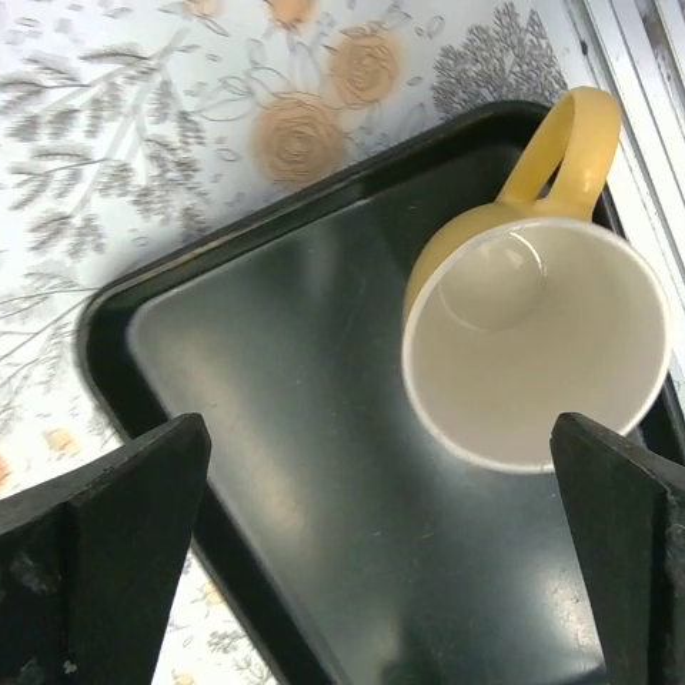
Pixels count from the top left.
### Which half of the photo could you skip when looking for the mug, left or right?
left

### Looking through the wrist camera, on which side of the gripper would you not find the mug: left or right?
left

